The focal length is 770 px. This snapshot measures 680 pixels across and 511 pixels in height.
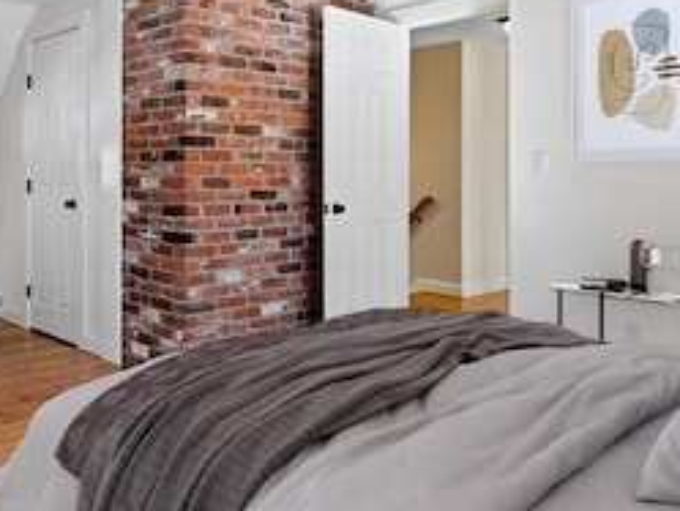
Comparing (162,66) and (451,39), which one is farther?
(451,39)

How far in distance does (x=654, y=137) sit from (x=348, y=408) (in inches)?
107

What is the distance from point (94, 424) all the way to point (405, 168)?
349 centimetres

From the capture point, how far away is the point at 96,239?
442 cm

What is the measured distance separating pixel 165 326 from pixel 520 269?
1855 mm

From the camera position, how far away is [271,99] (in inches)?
167

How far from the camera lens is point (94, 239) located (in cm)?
444

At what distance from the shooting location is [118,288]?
425 cm

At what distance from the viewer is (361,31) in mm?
4494

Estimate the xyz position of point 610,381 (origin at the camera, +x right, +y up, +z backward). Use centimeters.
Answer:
(57, -27, -186)

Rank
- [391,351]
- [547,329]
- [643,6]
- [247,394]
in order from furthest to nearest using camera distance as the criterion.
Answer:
[643,6] → [547,329] → [391,351] → [247,394]

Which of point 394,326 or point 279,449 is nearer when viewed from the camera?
point 279,449

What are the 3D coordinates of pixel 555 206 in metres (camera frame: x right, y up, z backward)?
(1.02, 0.26, -4.10)

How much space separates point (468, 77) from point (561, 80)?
9.73ft

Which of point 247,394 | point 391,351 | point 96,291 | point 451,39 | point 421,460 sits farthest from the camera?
point 451,39

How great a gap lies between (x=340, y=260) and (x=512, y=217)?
37.0 inches

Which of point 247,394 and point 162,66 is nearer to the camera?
point 247,394

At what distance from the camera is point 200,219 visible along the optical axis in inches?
153

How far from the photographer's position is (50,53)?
4798 millimetres

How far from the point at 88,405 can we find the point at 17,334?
3531 millimetres

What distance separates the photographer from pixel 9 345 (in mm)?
4656

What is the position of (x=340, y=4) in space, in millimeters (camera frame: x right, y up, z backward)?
(-26, 1519, -4646)

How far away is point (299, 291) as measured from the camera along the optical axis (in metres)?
4.51
